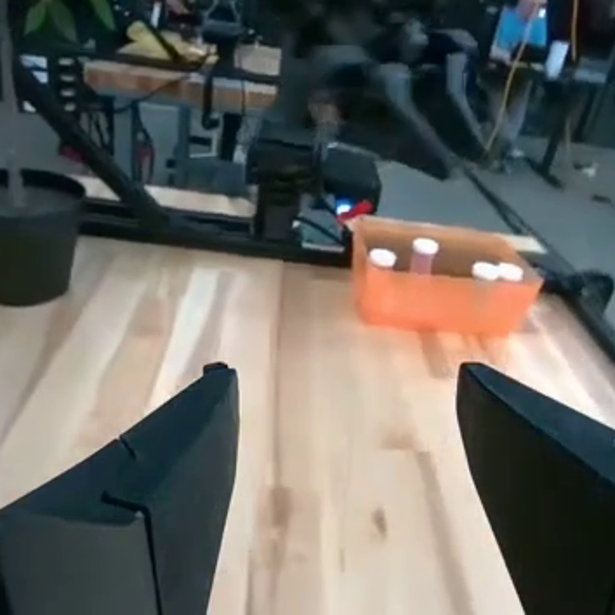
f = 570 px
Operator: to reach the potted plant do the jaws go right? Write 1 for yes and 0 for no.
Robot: 0
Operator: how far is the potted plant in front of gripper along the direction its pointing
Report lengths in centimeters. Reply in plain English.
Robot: I'd say 35.9 centimetres.
